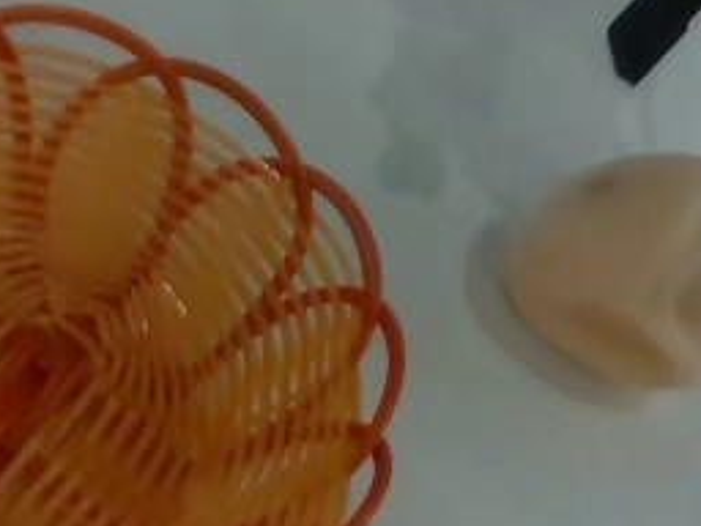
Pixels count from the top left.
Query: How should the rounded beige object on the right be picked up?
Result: Grip it gently around its sides, since it may be soft.
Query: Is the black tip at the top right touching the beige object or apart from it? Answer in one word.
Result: Apart
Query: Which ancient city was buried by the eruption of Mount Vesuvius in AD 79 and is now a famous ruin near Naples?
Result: The city was Pompeii.
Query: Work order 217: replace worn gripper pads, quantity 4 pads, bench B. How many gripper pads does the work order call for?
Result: The work order calls for 4 pads.
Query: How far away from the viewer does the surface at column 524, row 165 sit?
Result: 45.0 cm.
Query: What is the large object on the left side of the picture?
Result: An orange woven-style basket
